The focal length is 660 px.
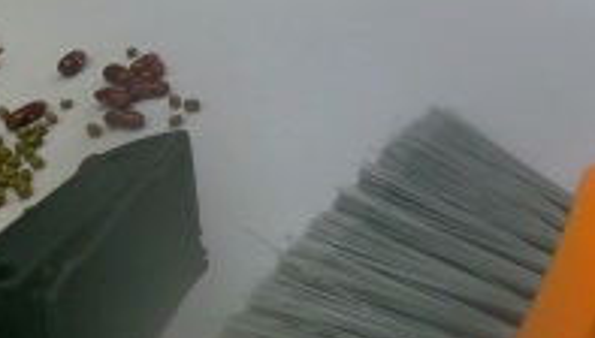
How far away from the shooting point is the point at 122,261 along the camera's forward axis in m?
0.07

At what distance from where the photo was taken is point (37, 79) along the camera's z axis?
283 mm

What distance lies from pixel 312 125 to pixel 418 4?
0.335ft

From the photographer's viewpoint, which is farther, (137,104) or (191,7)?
(191,7)

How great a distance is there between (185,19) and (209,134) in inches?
3.75

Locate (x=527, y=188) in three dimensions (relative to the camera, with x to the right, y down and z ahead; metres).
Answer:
(0.069, 0.006, 0.190)

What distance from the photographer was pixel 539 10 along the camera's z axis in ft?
0.92

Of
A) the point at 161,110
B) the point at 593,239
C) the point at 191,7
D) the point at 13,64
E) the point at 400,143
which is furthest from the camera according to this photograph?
the point at 191,7

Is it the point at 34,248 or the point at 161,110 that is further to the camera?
the point at 161,110

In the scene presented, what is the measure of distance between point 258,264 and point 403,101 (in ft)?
0.28

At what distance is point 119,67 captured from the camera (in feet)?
0.91

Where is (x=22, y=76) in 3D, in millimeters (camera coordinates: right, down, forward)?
(-107, -38, 286)

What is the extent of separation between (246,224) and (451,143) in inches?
2.75

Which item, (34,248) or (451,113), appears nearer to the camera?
(34,248)

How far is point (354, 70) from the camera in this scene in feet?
0.85

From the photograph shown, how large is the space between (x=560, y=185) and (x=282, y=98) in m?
0.11

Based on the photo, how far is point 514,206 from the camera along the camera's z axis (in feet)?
0.61

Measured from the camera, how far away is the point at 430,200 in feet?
0.64

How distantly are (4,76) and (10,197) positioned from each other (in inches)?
3.24

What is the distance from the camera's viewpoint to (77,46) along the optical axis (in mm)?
304

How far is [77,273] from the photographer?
0.07 metres

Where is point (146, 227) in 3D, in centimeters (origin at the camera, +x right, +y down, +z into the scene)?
(-1.7, 0.6, 8.0)

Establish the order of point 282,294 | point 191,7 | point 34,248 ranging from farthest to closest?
point 191,7
point 282,294
point 34,248
